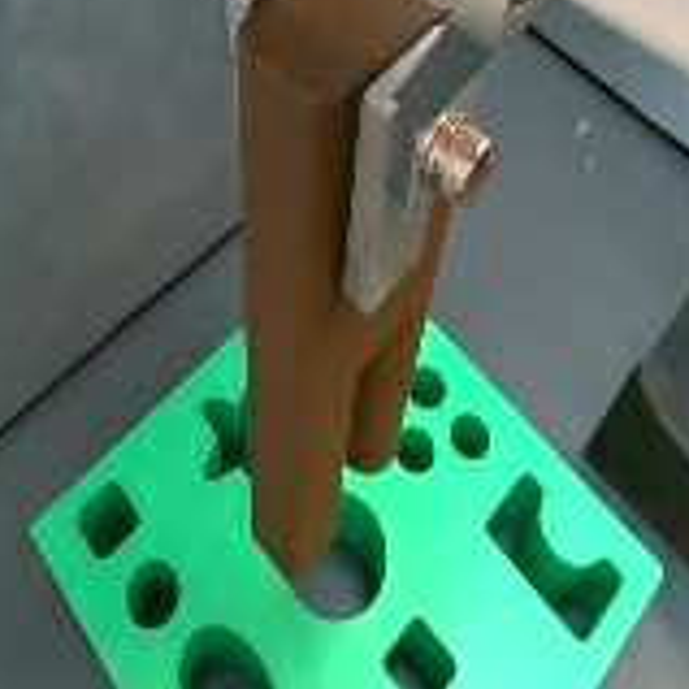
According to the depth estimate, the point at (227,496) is 351 millimeters from the camera.
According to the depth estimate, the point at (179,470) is 355 millimeters from the camera.
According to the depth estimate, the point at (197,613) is 323 millimeters from the camera.
